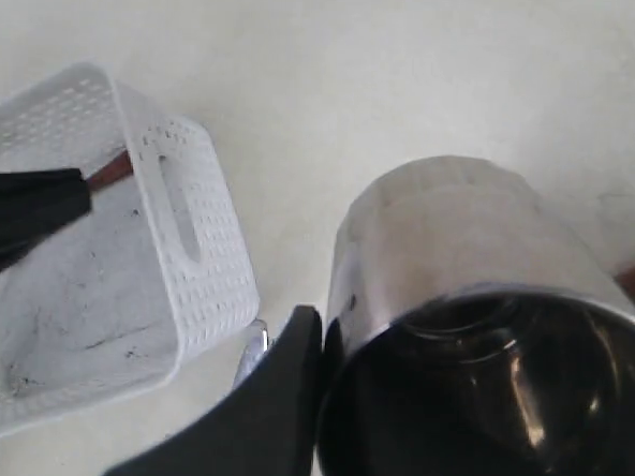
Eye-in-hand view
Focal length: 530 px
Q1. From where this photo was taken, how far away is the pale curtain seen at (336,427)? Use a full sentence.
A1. I can't find the pale curtain in this picture.

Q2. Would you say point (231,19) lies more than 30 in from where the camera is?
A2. no

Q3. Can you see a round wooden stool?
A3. no

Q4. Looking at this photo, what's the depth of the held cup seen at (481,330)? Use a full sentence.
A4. The camera's distance to the held cup seen at (481,330) comes out to 5.5 in.

